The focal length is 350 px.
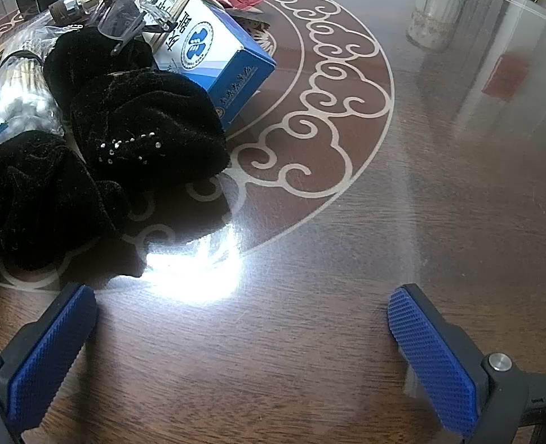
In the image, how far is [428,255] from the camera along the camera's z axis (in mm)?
132

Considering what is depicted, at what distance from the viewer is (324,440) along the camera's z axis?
0.095m

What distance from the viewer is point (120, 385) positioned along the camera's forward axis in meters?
0.098

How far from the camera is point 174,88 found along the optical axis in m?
0.115

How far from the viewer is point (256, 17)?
22.0 cm

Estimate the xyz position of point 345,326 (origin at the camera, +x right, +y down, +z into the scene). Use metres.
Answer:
(0.025, 0.036, 0.116)

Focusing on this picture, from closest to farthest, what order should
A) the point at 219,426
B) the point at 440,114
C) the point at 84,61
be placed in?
1. the point at 219,426
2. the point at 84,61
3. the point at 440,114

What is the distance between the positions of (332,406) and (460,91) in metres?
0.203

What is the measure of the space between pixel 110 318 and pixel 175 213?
0.157 feet

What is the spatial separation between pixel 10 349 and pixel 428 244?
148 millimetres

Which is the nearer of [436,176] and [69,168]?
[69,168]

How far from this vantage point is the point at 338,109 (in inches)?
6.85

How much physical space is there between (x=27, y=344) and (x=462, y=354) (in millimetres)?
110

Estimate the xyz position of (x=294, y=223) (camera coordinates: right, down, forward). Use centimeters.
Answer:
(0.9, 0.0, 13.6)

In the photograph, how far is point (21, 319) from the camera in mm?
103

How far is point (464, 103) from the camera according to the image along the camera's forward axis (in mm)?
191

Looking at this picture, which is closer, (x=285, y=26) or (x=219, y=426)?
(x=219, y=426)

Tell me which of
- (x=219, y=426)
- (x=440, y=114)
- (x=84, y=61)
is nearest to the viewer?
(x=219, y=426)

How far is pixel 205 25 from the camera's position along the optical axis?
0.130 m

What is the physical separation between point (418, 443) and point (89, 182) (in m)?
0.141

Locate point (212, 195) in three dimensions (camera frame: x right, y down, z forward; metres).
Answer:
(-0.024, -0.011, 0.139)

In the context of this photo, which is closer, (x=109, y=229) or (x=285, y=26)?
(x=109, y=229)

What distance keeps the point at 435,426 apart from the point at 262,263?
0.088 meters
